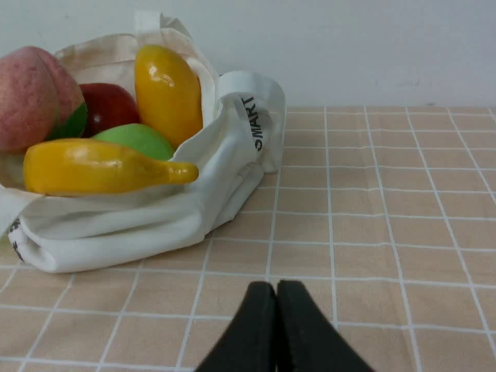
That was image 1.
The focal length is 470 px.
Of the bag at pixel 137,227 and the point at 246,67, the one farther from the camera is the point at 246,67.
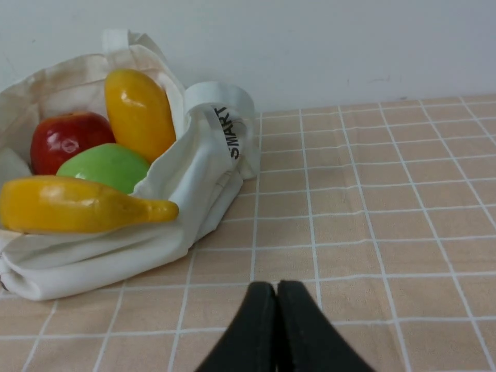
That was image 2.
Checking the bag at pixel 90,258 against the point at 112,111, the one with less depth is the bag at pixel 90,258.
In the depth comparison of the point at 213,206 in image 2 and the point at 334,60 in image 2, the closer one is the point at 213,206 in image 2.
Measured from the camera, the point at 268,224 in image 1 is 40.4 centimeters away.
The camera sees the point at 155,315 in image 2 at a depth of 33.4 centimeters.
